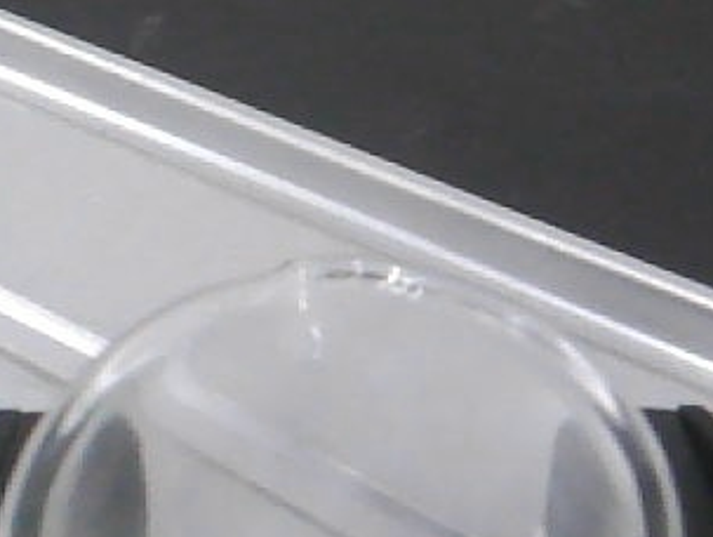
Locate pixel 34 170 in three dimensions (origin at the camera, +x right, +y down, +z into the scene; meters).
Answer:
(-0.057, -0.017, 0.205)

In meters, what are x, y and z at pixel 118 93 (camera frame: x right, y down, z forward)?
(-0.045, -0.033, 0.219)

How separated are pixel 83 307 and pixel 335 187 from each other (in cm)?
4.9

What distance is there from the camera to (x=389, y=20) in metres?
0.244

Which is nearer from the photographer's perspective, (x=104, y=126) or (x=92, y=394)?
(x=92, y=394)

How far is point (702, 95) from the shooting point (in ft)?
0.756

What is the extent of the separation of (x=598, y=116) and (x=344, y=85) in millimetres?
50

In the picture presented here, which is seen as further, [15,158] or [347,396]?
[15,158]

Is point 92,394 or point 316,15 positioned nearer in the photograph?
point 92,394

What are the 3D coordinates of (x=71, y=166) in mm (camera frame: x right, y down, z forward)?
(-50, -18, 206)

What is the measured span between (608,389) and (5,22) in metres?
0.159

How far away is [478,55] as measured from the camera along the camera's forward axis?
9.32 inches

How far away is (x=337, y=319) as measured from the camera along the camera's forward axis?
0.396 ft

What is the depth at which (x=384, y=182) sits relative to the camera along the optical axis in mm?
207

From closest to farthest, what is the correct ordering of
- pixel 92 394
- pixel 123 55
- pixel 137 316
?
1. pixel 92 394
2. pixel 137 316
3. pixel 123 55

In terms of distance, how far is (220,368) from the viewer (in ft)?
0.385

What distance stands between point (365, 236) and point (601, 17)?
85 millimetres

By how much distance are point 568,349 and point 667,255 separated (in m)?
0.087

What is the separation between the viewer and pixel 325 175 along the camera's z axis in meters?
0.206

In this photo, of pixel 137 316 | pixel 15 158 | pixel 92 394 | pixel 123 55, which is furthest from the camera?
pixel 123 55

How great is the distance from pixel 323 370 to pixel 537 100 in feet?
0.398

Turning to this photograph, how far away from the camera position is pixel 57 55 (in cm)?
22.4

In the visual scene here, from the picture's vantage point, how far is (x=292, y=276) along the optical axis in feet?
0.405
